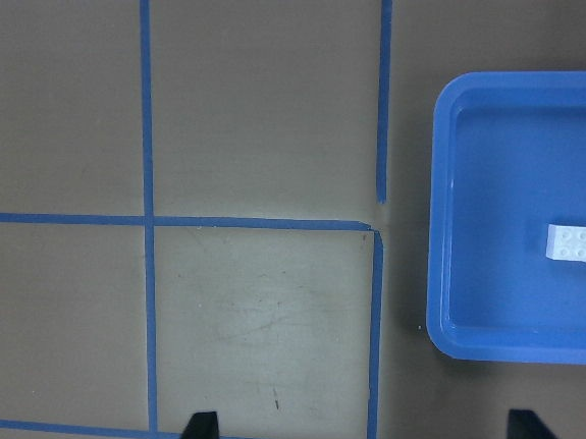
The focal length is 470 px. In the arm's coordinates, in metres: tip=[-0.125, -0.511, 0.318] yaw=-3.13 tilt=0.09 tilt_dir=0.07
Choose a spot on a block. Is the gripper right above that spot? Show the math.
Block: at (569, 241)
Spot straight below the gripper: (370, 266)
Error right in the image: about 0.186 m
Error up in the image: about 0.028 m
Image right, in the arm's axes = (cos(yaw), sin(yaw)) = (cos(-3.13), sin(-3.13)) = (-1.000, -0.012)
Image up, in the arm's axes = (-sin(yaw), cos(yaw)) = (0.012, -1.000)
Move = error right * image right + error up * image up = 0.186 * (-1.000, -0.012) + 0.028 * (0.012, -1.000) = (-0.186, -0.030) m
Goal = tip + move = (-0.125, -0.511) + (-0.186, -0.030) = (-0.311, -0.541) m
Length of the move = sqrt((-0.186)^2 + (-0.030)^2) = 0.188 m
Lined up (within 0.02 m)? 0.188 >= 0.02, so no
